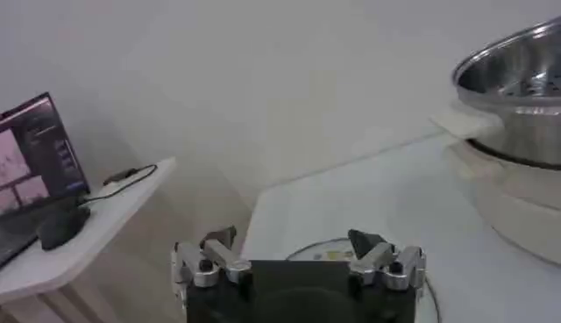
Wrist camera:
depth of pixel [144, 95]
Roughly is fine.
Approximately 77 cm
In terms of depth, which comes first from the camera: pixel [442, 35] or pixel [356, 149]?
Pixel [442, 35]
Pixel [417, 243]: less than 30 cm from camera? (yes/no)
No
